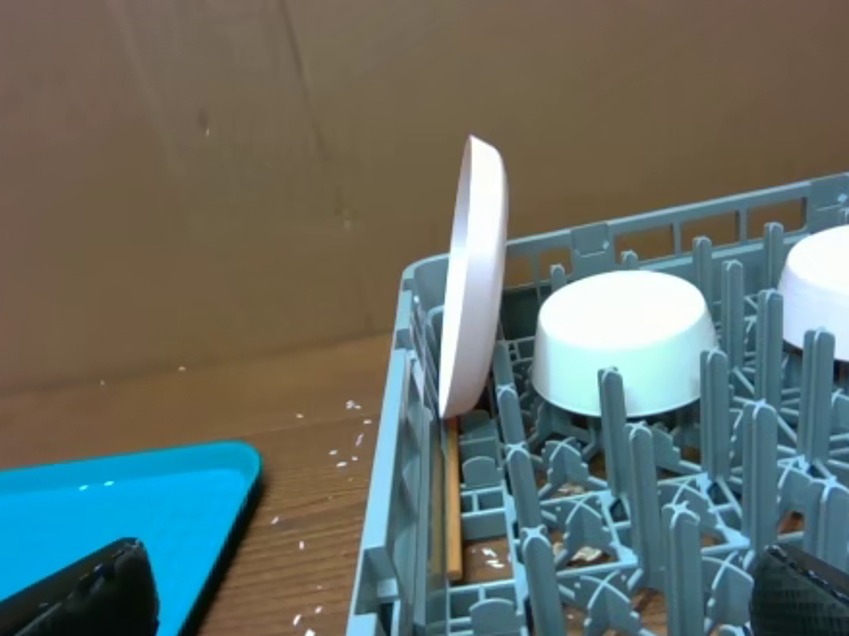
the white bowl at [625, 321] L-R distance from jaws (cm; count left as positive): -9.7
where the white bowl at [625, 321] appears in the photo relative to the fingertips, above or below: above
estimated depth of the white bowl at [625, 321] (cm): 35.5
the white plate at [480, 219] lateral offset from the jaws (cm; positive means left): -1.4
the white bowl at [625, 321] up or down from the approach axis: down
